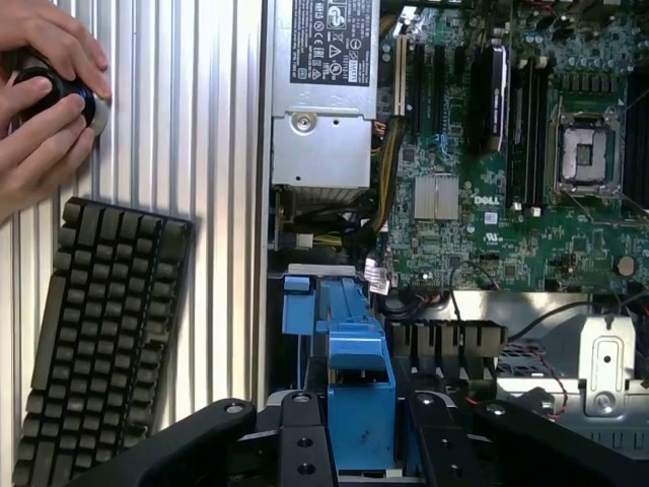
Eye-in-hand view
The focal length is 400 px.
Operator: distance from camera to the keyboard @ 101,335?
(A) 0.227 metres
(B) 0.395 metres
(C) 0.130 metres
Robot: B
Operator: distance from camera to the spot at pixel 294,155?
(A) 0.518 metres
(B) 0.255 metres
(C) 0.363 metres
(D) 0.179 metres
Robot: B
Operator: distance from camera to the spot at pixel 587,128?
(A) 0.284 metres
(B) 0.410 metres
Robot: B
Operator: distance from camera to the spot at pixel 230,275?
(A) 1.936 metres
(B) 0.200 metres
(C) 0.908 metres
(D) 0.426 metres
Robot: D
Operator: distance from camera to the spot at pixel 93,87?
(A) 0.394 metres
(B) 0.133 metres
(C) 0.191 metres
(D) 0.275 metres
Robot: A
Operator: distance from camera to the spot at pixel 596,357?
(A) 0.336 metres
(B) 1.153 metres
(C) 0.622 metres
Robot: A
